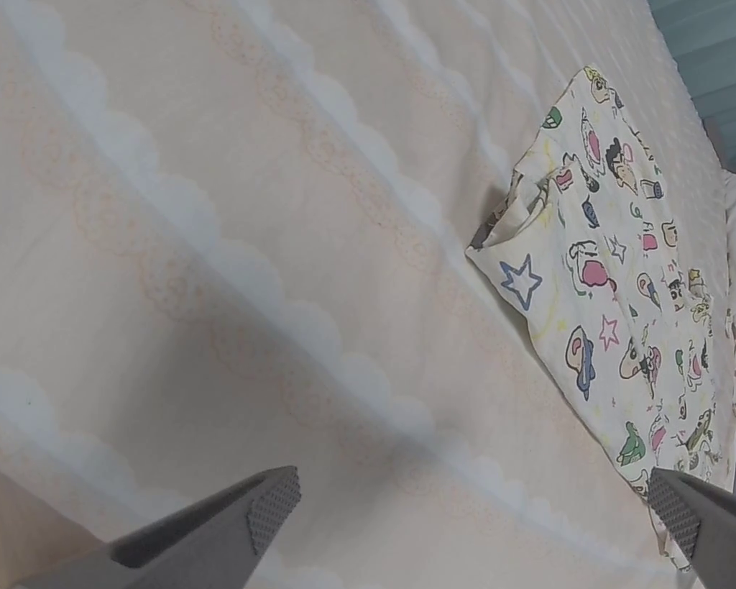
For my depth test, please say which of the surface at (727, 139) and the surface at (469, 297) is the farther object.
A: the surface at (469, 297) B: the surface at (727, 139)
B: the surface at (727, 139)
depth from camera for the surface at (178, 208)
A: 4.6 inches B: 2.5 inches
A: 4.6 inches
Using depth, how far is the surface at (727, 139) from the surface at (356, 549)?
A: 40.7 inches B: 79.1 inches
B: 79.1 inches
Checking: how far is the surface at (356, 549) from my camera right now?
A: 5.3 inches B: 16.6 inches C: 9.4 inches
A: 5.3 inches
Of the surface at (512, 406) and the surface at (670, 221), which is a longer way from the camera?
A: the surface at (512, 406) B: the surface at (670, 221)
B: the surface at (670, 221)
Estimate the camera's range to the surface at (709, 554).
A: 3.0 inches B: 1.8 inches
B: 1.8 inches
